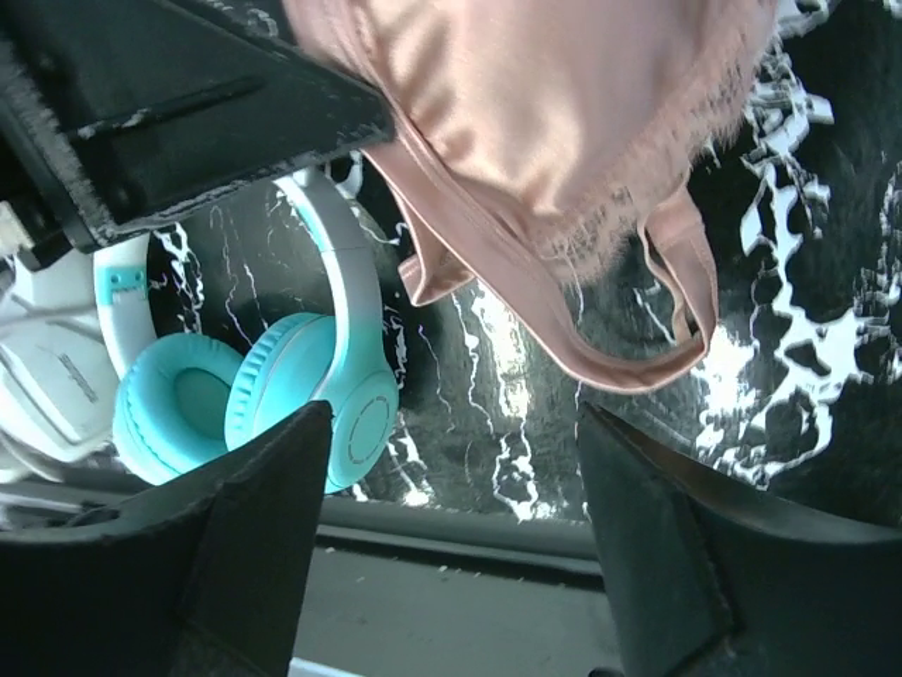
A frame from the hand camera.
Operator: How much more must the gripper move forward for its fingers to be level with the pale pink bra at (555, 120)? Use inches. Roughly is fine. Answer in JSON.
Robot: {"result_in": 2}
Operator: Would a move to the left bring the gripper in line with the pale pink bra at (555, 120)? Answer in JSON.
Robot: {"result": false}
